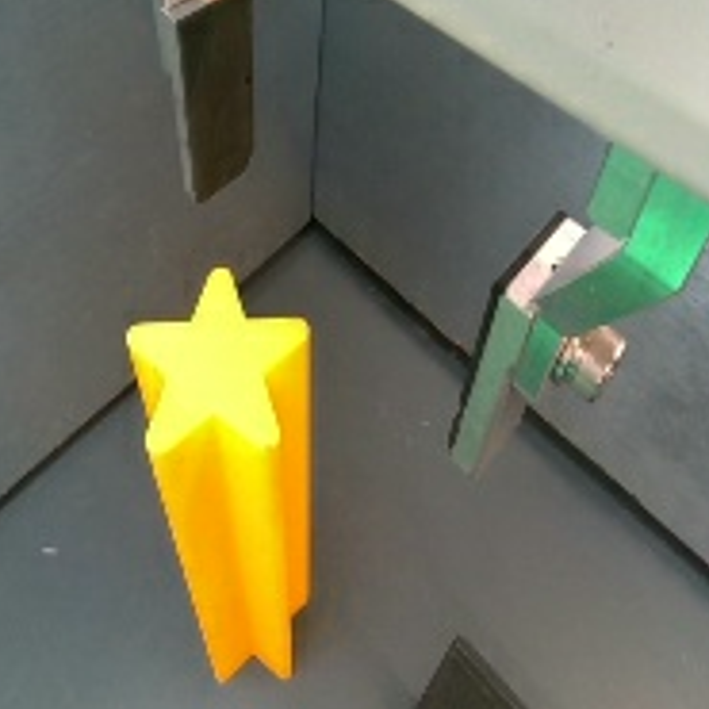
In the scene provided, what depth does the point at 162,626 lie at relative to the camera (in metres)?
0.28

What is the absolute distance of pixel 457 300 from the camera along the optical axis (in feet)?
1.20

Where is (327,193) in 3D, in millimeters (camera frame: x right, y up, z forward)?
(-19, 80, 407)

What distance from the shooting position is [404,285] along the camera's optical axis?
38.1 centimetres

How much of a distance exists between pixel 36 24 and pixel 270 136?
142 mm

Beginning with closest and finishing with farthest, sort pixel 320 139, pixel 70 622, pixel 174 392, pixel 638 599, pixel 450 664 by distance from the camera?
pixel 174 392 → pixel 450 664 → pixel 70 622 → pixel 638 599 → pixel 320 139

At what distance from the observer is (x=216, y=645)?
0.24 metres

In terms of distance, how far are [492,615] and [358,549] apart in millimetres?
69

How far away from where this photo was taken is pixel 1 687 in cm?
25.8

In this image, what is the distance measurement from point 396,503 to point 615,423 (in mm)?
118

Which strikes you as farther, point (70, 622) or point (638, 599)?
point (638, 599)

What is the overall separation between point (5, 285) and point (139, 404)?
0.282 ft

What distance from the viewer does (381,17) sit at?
0.38 metres

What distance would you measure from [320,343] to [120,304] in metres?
0.12

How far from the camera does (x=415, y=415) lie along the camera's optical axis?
35.0 centimetres

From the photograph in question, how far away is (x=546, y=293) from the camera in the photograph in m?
0.10

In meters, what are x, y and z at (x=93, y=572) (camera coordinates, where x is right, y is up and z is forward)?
(-0.132, -0.083, 0.289)

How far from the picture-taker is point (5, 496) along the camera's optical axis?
30.5cm

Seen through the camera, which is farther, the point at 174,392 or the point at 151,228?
the point at 151,228

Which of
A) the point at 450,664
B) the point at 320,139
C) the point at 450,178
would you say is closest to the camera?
the point at 450,664

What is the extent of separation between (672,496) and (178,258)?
0.938 ft

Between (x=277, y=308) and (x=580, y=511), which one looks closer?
(x=580, y=511)

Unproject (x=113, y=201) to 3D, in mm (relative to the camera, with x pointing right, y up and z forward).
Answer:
(-137, 65, 333)
